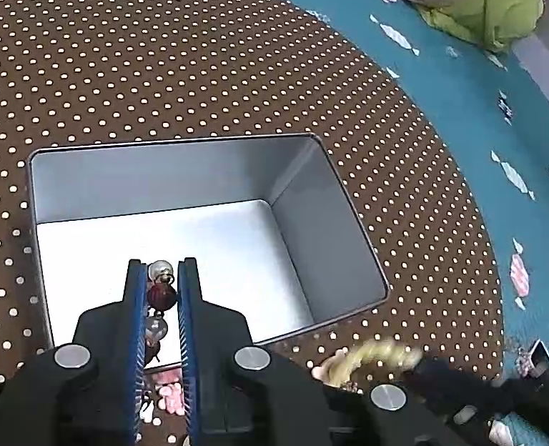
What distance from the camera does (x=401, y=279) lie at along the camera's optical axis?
0.306 m

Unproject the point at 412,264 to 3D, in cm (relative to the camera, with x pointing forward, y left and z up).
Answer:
(31.9, -10.3, -3.2)

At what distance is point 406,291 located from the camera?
303 millimetres

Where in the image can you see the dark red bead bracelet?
[159,296]

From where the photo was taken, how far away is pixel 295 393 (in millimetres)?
75

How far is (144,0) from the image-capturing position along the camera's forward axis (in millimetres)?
342

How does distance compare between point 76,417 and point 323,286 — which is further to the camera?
point 323,286

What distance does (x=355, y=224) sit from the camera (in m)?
0.216

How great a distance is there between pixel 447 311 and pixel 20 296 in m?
0.283

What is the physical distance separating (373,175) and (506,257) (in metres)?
0.686

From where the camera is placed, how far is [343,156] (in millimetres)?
343

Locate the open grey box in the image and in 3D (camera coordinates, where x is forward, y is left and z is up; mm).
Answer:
(335, 226), at (229, -32, -2)

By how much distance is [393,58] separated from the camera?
107.8 cm

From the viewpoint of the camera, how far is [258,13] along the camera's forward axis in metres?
0.399

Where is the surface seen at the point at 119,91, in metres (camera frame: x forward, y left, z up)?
(0.280, 0.105, 0.090)

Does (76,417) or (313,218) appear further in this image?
(313,218)

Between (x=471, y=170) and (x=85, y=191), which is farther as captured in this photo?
(x=471, y=170)

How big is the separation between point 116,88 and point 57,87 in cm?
4.2

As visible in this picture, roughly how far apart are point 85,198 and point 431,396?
0.666 ft
